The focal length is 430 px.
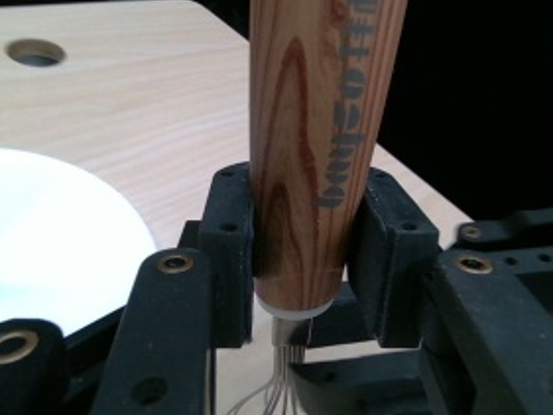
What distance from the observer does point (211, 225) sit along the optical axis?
0.083m

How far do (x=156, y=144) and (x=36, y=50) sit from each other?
163 millimetres

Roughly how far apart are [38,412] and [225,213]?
0.152 ft

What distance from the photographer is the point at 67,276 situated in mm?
244

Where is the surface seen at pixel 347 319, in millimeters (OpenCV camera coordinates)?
(22, 34, 131)

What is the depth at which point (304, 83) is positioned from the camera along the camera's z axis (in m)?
0.074

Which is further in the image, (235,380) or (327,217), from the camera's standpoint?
(235,380)

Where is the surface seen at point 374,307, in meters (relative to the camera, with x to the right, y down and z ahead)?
(0.020, 0.021, 0.088)

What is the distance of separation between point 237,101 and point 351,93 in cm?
38.1

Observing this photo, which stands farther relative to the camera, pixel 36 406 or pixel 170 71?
pixel 170 71

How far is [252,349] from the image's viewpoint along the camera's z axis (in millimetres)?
262

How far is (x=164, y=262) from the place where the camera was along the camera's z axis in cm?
7.5

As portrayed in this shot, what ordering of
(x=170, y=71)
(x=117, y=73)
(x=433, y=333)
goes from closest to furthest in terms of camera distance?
(x=433, y=333)
(x=117, y=73)
(x=170, y=71)

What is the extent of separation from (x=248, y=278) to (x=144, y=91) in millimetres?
361

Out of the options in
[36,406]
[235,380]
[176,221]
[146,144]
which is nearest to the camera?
[36,406]

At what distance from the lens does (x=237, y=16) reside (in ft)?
4.692

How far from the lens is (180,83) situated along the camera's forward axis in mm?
430

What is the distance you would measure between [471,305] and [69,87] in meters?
0.393

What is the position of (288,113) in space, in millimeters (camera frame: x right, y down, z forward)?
(2, -17, 78)

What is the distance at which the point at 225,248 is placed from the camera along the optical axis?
0.081m

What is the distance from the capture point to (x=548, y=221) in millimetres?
143

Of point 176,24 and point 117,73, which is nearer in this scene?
point 117,73

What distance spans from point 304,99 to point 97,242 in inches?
8.84
